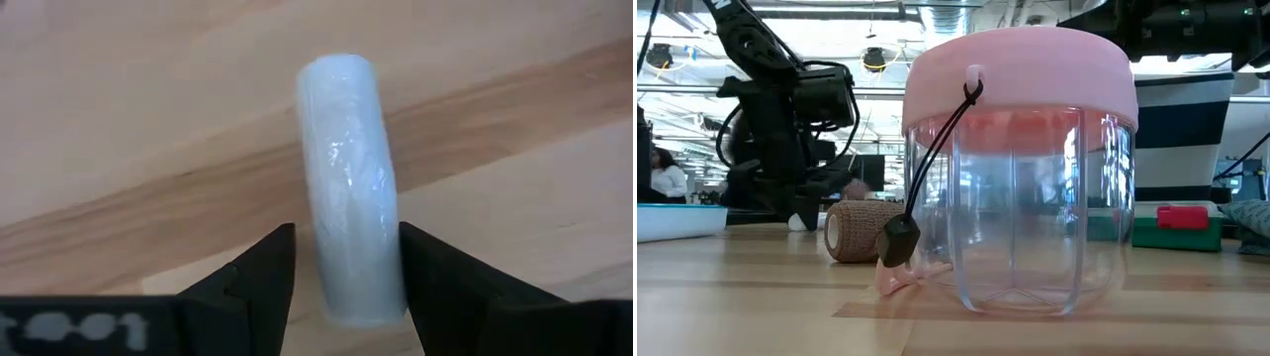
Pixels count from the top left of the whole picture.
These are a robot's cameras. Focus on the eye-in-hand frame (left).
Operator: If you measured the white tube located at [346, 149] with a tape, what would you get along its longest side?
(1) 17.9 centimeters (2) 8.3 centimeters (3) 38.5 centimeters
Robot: (2) 8.3 centimeters
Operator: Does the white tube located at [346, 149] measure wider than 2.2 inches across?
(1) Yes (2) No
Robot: (2) No
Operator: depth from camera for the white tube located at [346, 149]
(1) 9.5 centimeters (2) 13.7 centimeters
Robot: (1) 9.5 centimeters
